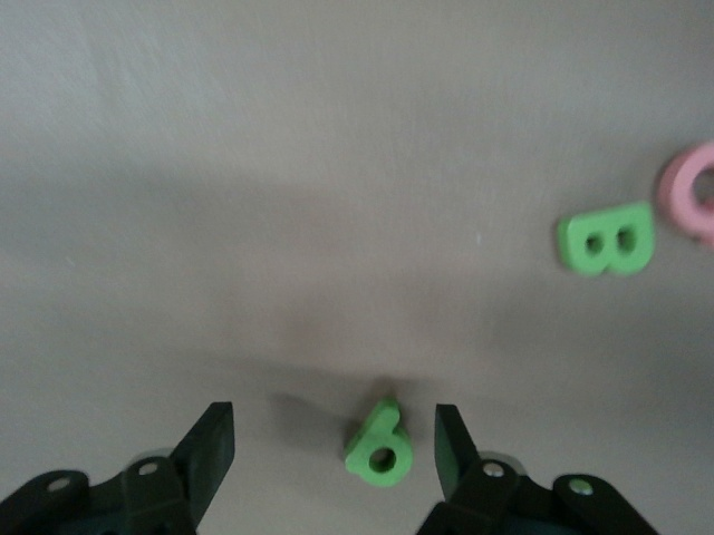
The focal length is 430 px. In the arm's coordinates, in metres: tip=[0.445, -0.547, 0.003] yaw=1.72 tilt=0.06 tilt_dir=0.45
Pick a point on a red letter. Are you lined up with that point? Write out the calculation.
Red letter: pixel (692, 206)
Spot straight below the gripper: (334, 422)
Gap right in the image ≈ 0.131 m
Gap up in the image ≈ 0.082 m
Image right, in the arm's axes = (cos(yaw), sin(yaw)) = (cos(1.72), sin(1.72)) = (-0.149, 0.989)
Image up, in the arm's axes = (-sin(yaw), cos(yaw)) = (-0.989, -0.149)
Move = gap right · image right + gap up · image up = 0.131 · (-0.149, 0.989) + 0.082 · (-0.989, -0.149) = (-0.101, 0.117) m
Goal = tip + move = (0.445, -0.547) + (-0.101, 0.117) = (0.344, -0.430) m
Distance to move = √((-0.101)² + 0.117²) = 0.155 m
Lined up (within 0.02 m)? 0.155 ≥ 0.02, so no
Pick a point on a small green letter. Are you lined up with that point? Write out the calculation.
Small green letter: pixel (379, 446)
Spot straight below the gripper: (334, 422)
Gap right in the image ≈ 0.018 m
Gap up in the image ≈ -0.005 m
Image right, in the arm's axes = (cos(yaw), sin(yaw)) = (cos(1.72), sin(1.72)) = (-0.149, 0.989)
Image up, in the arm's axes = (-sin(yaw), cos(yaw)) = (-0.989, -0.149)
Move = gap right · image right + gap up · image up = 0.018 · (-0.149, 0.989) + (-0.005) · (-0.989, -0.149) = (0.002, 0.019) m
Goal = tip + move = (0.445, -0.547) + (0.002, 0.019) = (0.447, -0.528) m
Distance to move = √(0.002² + 0.019²) = 0.019 m
Lined up (within 0.02 m)? 0.019 < 0.02, so yes
